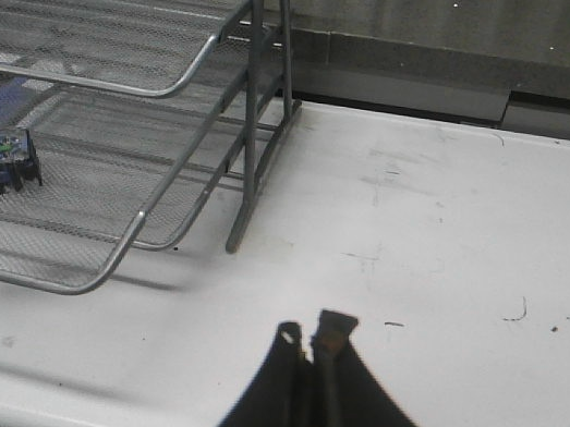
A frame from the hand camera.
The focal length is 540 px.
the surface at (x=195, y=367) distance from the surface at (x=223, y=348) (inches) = 1.0
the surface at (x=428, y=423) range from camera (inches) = 14.2
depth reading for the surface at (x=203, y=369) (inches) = 15.2
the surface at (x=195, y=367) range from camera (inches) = 15.3
